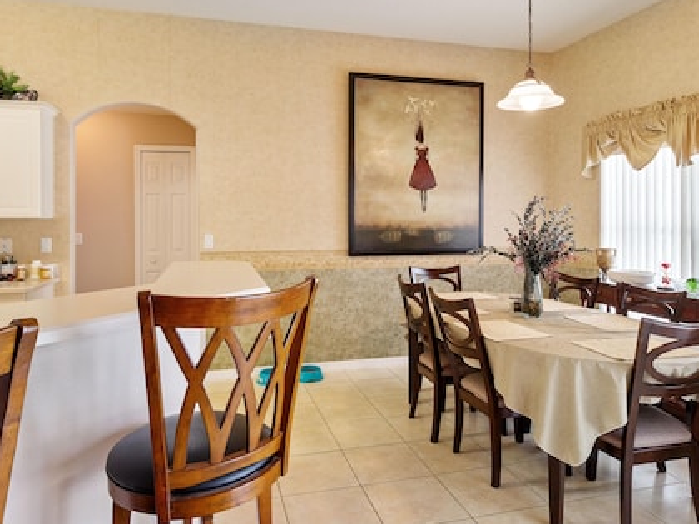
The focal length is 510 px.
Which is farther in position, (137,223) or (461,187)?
(137,223)

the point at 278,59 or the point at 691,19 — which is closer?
the point at 691,19

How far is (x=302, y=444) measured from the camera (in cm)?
310

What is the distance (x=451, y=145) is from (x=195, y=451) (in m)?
3.98

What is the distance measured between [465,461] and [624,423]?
1.05 metres

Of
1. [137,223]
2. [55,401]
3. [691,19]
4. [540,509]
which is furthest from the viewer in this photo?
[137,223]

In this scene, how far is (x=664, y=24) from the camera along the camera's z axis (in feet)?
12.1

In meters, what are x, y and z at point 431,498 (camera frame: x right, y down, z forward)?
(0.40, 1.14, 2.52)

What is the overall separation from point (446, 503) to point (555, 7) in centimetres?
365

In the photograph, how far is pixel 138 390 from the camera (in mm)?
1632

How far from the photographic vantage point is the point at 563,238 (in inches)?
113

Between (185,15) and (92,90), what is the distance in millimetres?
973

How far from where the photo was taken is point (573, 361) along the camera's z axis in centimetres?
213

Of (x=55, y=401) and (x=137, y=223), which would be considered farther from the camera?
(x=137, y=223)

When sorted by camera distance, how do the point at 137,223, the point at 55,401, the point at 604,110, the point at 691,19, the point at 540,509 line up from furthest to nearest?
the point at 137,223 > the point at 604,110 > the point at 691,19 > the point at 540,509 > the point at 55,401

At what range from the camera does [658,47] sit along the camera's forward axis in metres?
3.76

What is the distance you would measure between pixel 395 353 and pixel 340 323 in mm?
598

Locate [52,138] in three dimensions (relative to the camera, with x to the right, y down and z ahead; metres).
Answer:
(-2.33, -0.98, 3.96)

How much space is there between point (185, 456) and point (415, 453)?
78.3 inches

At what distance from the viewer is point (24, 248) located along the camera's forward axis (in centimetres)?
402

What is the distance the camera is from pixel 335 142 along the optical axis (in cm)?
453

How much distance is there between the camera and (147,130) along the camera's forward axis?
246 inches

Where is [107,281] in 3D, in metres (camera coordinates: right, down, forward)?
(-2.97, 0.23, 6.30)
